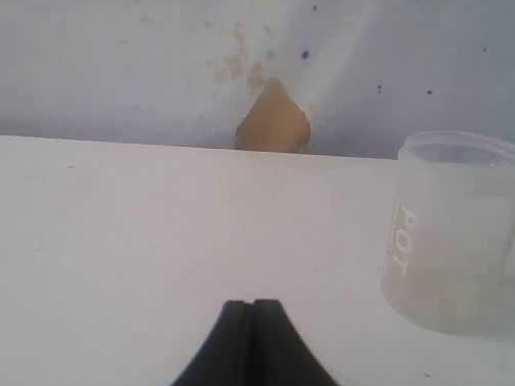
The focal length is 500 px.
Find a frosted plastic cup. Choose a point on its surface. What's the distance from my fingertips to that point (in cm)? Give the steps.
Where the fingertips would meet: at (250, 328), depth ≈ 12.0 cm
Frosted plastic cup: at (465, 183), depth ≈ 33.9 cm
Ahead = object depth − fingertip depth = 33.9 − 12.0 = 21.9 cm
Right of the fingertips ≈ 14.7 cm
Down from the fingertips ≈ -3.9 cm
Straight-line distance = √(ahead² + right² + down²) = √(21.9² + 14.7² + (-3.9)²) = 26.7 cm
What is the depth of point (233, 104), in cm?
68.2
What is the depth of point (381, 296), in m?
0.418
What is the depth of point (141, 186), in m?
0.565
